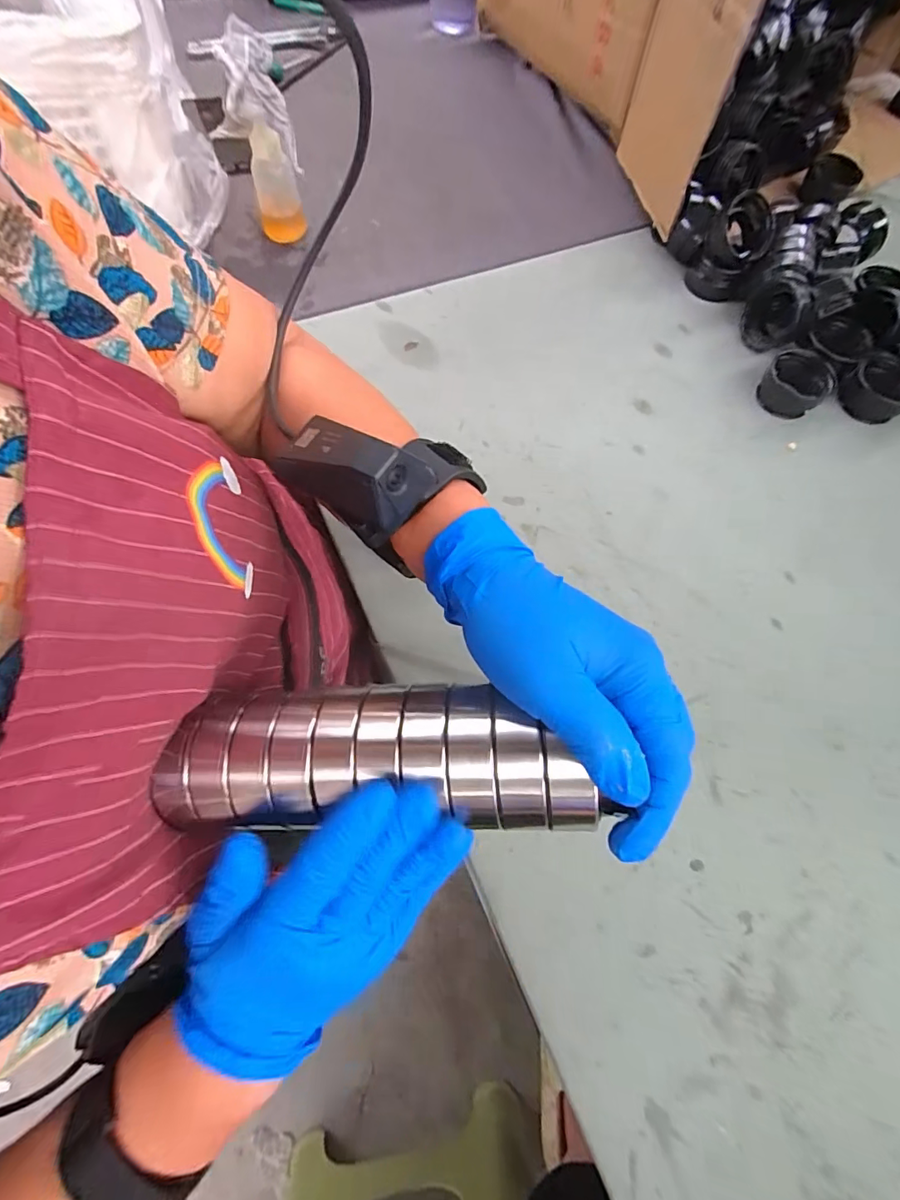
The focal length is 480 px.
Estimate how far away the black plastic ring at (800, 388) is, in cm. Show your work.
Edges: (757, 385), (834, 385)
True span ≈ 8.0 cm
Span in the image = 834 - 757 = 77 px
Distance from the camera = focal length · true span / span in the image = 480 · 8.0 / 77 = 49.9 cm
